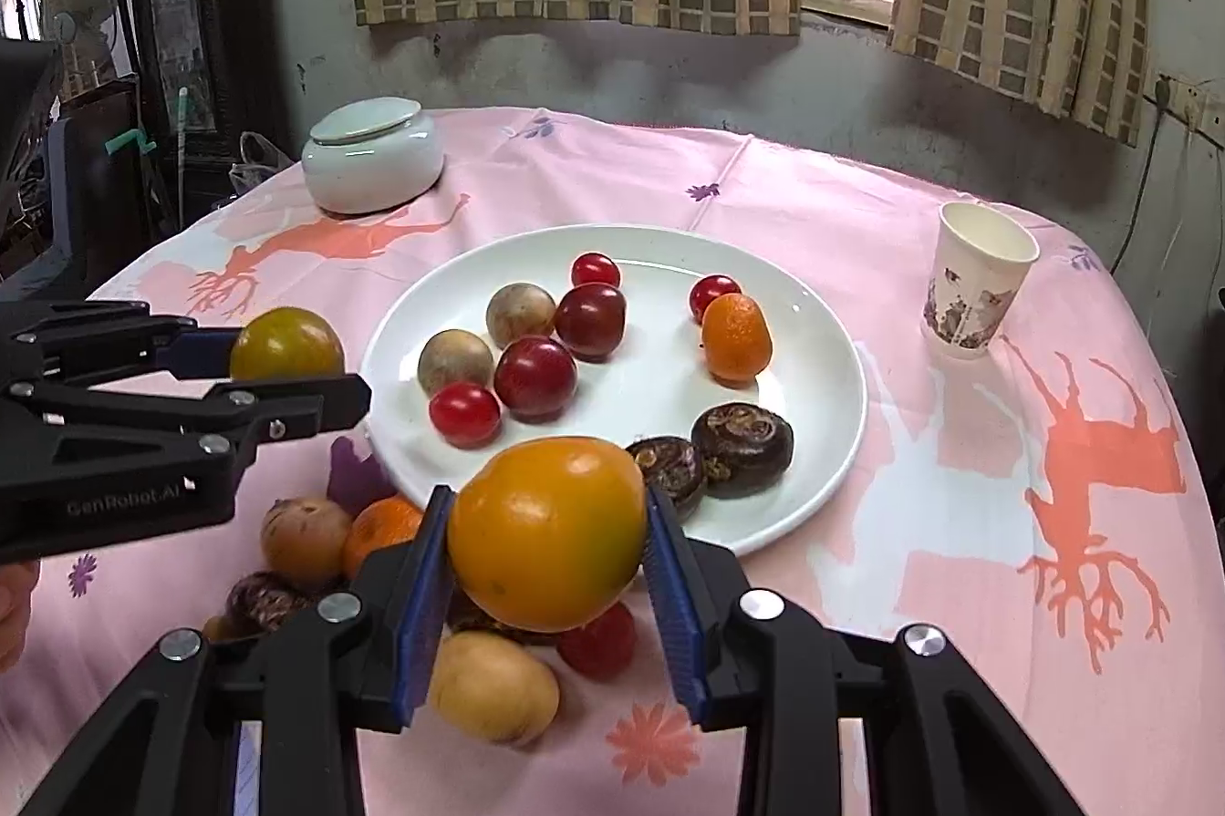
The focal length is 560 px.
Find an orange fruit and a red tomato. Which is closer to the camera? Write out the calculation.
Orange fruit: pixel (547, 530), depth ≈ 9.5 cm
Red tomato: pixel (461, 410), depth ≈ 25.4 cm
Compare the depths: 9.5 < 25.4
Closer: orange fruit
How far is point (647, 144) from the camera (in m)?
0.549
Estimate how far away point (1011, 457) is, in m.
0.227
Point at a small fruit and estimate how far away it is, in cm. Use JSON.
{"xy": [492, 690], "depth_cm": 15.0}
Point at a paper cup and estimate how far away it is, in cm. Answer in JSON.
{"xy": [982, 254], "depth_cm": 24.2}
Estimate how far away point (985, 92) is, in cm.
65.6
